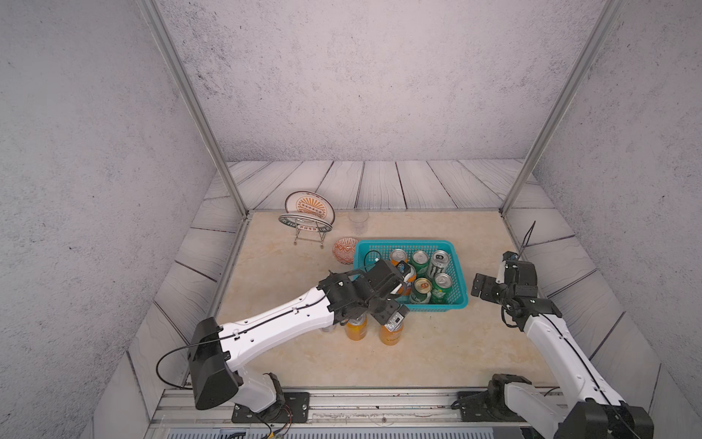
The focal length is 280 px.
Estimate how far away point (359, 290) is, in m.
0.55
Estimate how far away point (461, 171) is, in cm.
111.2
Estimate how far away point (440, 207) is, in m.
1.27
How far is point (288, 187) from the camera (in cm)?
116.5
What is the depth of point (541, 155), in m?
1.03
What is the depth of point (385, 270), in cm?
53.7
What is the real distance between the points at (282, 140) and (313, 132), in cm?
12.3
